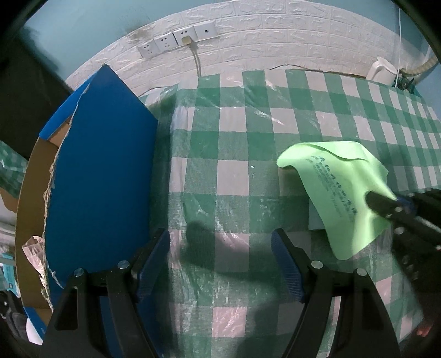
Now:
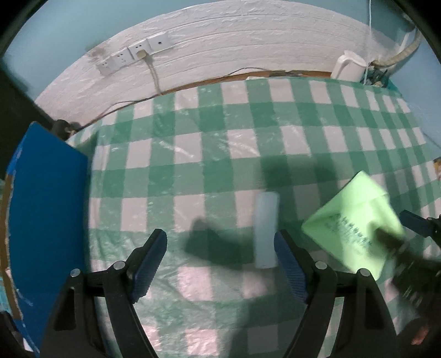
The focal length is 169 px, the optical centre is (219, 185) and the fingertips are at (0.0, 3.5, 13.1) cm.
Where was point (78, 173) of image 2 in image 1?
[148, 133]
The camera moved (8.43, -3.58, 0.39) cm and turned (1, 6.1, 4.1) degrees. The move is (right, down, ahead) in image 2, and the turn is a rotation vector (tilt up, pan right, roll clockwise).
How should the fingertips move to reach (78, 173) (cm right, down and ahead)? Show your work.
In image 1: (148, 133)
Lens distortion: too large to triangulate
Depth by eye ≈ 17.0 cm
Right of the camera ≈ -19.2 cm
Down from the camera ≈ -1.6 cm
Offset = (right, down, depth) - fingertips = (-19.2, -1.6, 17.0) - (0.0, 3.5, 13.1) = (-19.2, -5.1, 3.9) cm
If I closed now, would that point be between the fingertips? no
